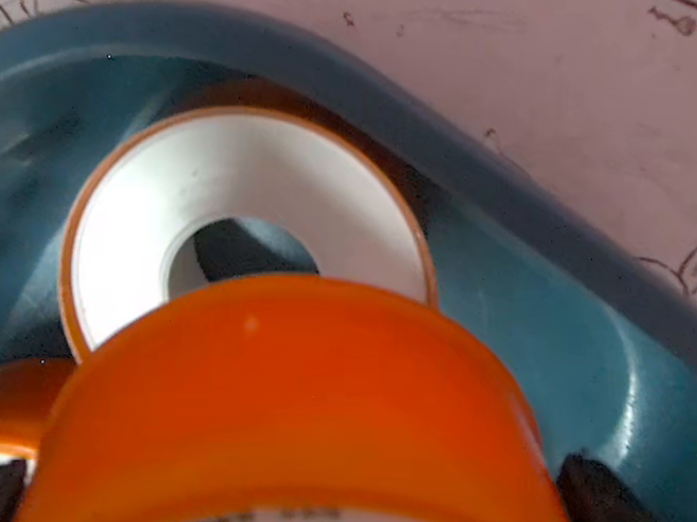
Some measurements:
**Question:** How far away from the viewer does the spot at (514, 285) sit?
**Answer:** About 16.0 centimetres.

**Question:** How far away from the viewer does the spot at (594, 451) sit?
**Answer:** About 17.8 centimetres.

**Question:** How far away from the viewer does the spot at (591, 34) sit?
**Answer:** About 14.0 centimetres.

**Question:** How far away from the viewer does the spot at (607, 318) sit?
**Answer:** About 16.3 centimetres.

